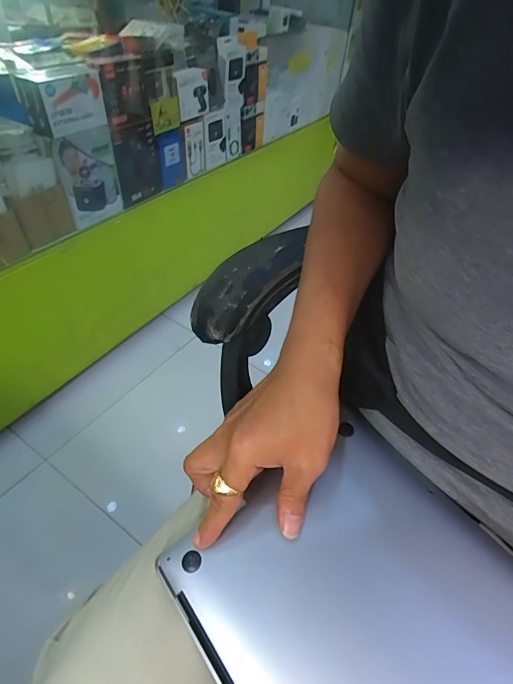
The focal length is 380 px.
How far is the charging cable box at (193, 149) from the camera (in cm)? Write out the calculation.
Edges: (192, 121), (196, 177)
Actual size ≈ 16.9 cm
Size in pixels = √((196 − 192)² + (177 − 121)²) = 56 px
Distance from the camera = focal length × actual size ÷ size in pixels = 380 × 16.9 ÷ 56 = 114.7 cm
